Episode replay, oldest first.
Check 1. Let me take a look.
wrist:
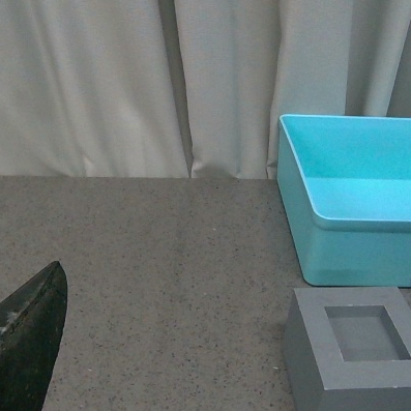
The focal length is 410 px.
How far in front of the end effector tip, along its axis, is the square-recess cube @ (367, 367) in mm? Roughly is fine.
about 108 mm

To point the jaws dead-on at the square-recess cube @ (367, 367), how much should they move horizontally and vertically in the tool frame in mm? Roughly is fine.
109 mm right, 177 mm down

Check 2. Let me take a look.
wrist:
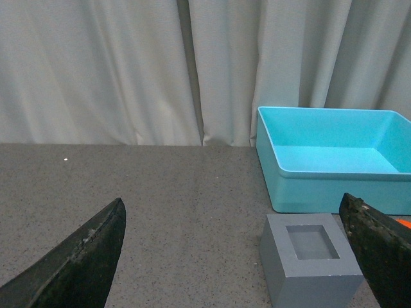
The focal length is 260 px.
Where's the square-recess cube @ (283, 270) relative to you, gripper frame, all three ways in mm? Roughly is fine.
75 mm right, 180 mm down, 102 mm forward

